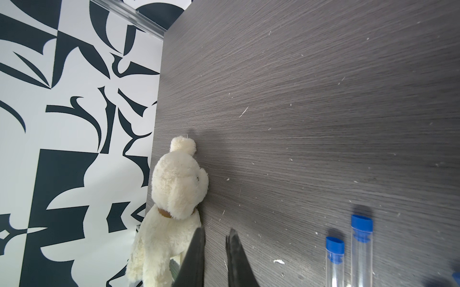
**how far should the hand go to the side and up or down to be in front of the blue stopper @ (334, 244)
Round it.**
right 4 inches, down 3 inches

**In the direction the gripper is pointing, how far off is the cream plush dog? Round it.**
5 inches

**Identify whether the cream plush dog is left or right of the gripper in the image.**
left

